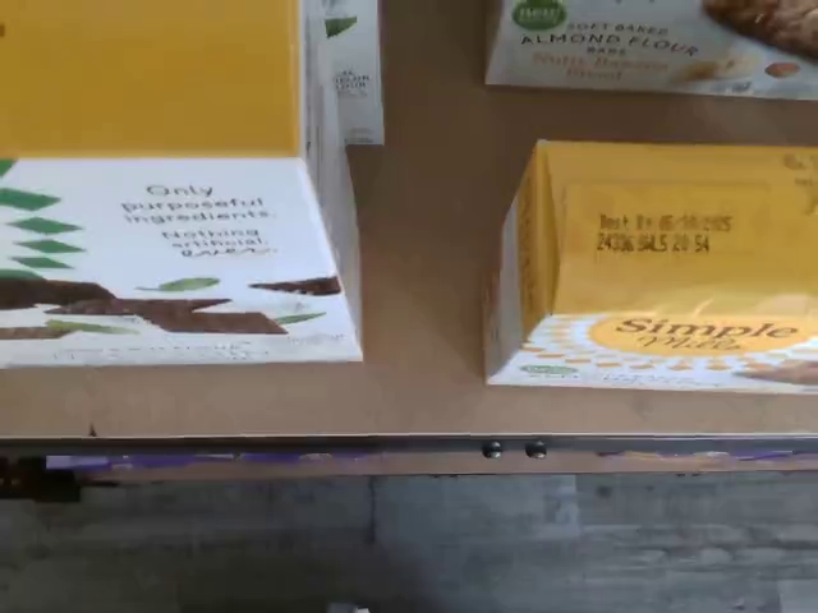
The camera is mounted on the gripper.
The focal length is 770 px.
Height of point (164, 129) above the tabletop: 19.8 centimeters.
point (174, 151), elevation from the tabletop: 19.7 centimeters.
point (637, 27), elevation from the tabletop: 4.7 centimeters.
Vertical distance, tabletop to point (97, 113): 19.8 centimeters.
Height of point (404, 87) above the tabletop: 0.0 centimeters.
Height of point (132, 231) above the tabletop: 16.7 centimeters.
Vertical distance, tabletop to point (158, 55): 19.8 centimeters.
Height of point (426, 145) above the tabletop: 0.0 centimeters.
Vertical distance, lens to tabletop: 30.7 centimeters.
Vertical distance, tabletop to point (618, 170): 13.4 centimeters.
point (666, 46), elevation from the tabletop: 3.6 centimeters.
